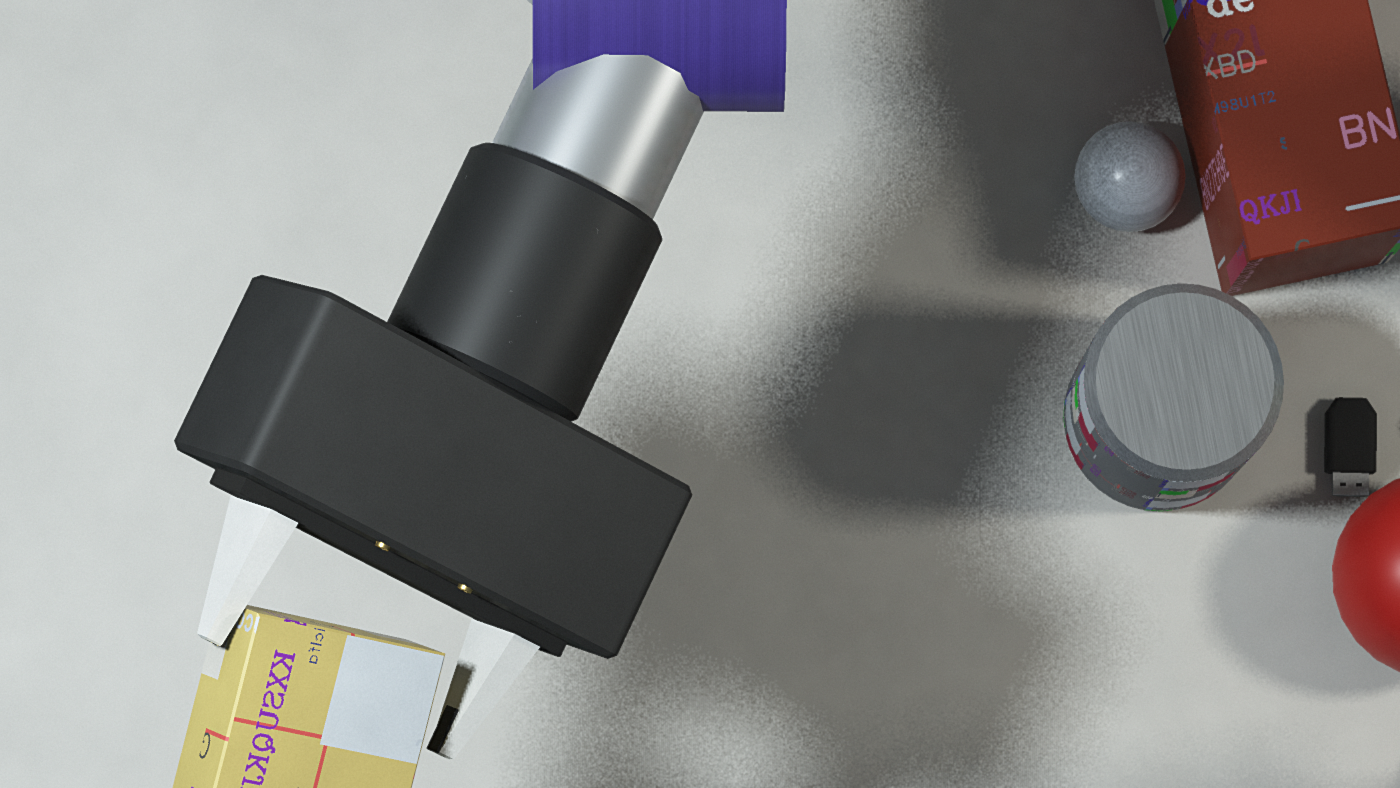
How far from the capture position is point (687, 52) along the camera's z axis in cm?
174.3

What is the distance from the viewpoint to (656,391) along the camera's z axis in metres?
2.08

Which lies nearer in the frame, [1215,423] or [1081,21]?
[1215,423]

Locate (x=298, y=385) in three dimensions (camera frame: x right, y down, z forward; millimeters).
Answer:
(-127, -3, 1694)

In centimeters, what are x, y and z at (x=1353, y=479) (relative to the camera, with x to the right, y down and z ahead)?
(25.3, 3.3, 207.2)

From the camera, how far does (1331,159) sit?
6.559 ft

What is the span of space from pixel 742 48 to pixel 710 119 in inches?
13.96

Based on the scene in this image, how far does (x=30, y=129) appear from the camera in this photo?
2.09 meters

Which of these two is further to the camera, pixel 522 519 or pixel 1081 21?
pixel 1081 21

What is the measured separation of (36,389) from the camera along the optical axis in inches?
81.91

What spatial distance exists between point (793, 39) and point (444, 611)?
263 mm

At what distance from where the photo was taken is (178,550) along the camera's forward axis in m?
2.07

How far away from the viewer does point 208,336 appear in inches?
82.03

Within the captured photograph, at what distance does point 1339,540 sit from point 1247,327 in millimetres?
110

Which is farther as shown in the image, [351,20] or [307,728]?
[351,20]

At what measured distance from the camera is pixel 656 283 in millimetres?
2088

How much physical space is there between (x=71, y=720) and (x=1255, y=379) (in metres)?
0.47

